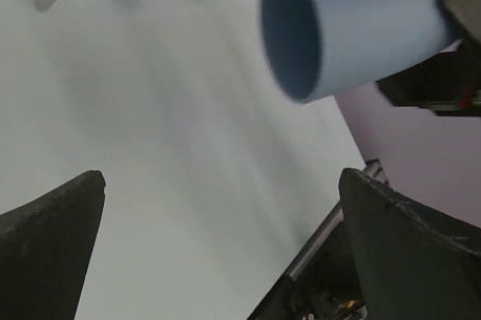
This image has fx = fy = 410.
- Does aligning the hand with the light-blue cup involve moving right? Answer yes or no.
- Yes.
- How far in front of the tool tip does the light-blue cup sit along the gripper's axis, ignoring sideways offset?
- Approx. 3.5 inches.
